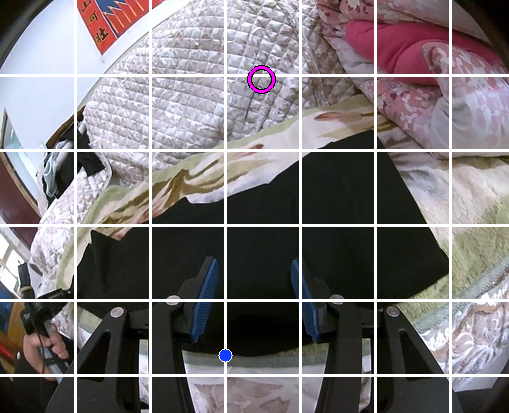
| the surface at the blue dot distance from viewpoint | 0.139 meters |
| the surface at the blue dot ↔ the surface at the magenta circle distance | 0.542 meters |
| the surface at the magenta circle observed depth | 0.411 meters |
